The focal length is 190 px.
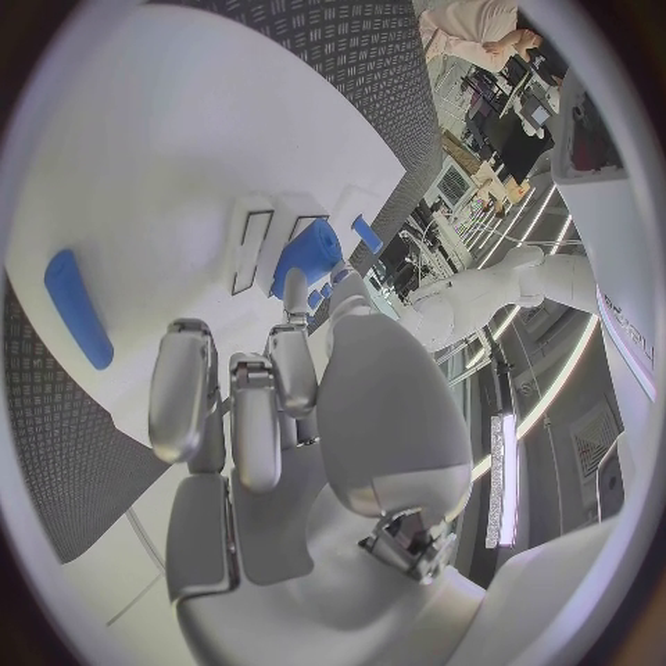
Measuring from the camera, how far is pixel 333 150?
11.3 centimetres

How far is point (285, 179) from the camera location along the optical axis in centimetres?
10.3

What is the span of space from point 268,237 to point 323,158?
6.3cm

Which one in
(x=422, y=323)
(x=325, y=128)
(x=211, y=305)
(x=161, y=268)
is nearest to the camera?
(x=161, y=268)

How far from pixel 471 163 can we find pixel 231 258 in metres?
2.585

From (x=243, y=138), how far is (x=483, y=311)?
42.3 centimetres

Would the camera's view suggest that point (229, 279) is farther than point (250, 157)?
Yes

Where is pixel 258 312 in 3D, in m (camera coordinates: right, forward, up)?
(-0.079, 0.207, 0.018)

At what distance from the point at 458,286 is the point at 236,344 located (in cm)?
39.2

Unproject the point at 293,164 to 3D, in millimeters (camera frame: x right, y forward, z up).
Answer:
(-21, 98, 85)

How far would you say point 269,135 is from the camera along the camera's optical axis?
2.85 inches

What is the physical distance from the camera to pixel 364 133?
0.121 m

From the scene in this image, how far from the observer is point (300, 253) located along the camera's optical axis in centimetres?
12.4

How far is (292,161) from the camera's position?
96 millimetres

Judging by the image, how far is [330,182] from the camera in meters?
0.140

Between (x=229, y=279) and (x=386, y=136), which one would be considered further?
(x=386, y=136)

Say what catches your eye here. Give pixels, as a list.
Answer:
- blue bar [78, 310]

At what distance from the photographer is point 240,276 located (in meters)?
0.120
